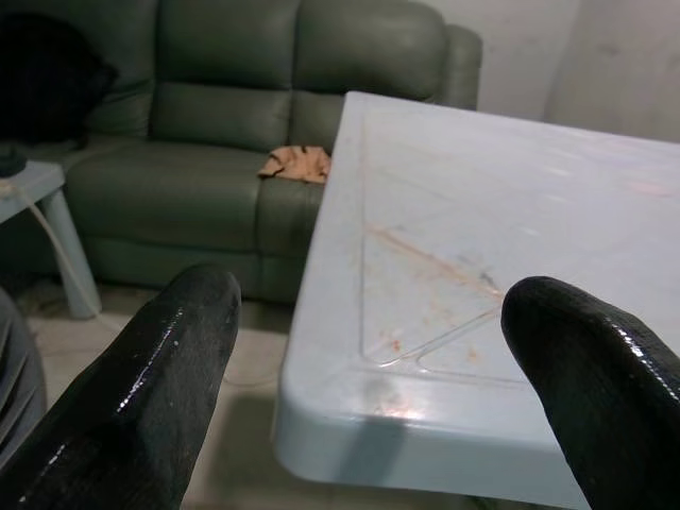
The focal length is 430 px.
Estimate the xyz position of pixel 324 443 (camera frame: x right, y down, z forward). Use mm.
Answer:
(-8, 80, 183)

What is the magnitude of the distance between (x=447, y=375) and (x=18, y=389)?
0.237 m

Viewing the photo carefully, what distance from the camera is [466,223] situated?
37.1 cm

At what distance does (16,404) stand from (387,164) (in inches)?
15.29

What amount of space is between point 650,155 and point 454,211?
572mm

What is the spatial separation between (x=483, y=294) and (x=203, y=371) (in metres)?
0.226

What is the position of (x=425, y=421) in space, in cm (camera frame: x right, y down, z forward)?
(3.4, 7.0, 18.3)

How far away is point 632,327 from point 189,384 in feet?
0.247

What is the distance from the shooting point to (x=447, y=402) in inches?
7.58

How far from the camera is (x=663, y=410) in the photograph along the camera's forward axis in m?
0.060

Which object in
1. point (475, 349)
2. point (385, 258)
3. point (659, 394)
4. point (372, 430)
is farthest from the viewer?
point (385, 258)

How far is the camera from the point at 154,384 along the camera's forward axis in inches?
2.44

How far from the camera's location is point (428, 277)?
281 millimetres

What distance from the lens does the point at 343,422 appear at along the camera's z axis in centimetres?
18.0

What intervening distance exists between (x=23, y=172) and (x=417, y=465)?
1176 millimetres

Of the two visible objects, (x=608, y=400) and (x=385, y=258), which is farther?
(x=385, y=258)

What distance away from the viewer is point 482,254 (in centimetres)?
32.1

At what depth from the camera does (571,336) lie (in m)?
0.078

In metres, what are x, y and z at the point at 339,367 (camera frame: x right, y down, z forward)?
(-0.002, 0.052, 0.202)

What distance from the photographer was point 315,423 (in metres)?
0.181

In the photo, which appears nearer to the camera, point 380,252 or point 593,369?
point 593,369

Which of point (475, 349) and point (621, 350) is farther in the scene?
point (475, 349)

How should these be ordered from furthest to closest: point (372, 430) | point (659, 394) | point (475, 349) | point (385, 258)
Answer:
point (385, 258), point (475, 349), point (372, 430), point (659, 394)
